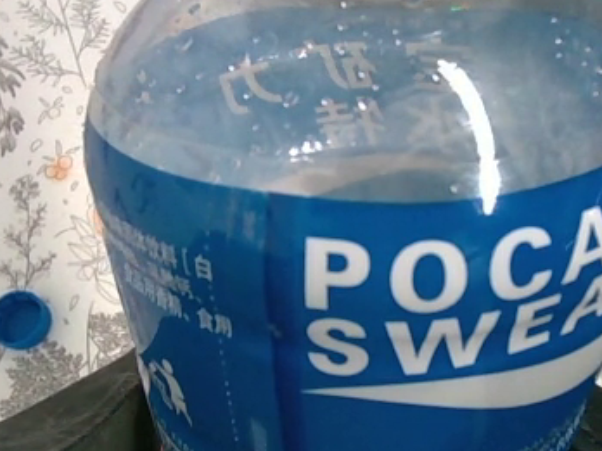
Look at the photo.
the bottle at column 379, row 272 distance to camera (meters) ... 0.05
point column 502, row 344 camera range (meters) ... 0.05
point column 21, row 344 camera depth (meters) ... 0.37
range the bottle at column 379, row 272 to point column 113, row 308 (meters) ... 0.35
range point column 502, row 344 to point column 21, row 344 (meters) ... 0.36
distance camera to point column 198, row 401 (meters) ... 0.07
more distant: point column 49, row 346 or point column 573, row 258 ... point column 49, row 346
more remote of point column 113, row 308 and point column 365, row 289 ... point column 113, row 308
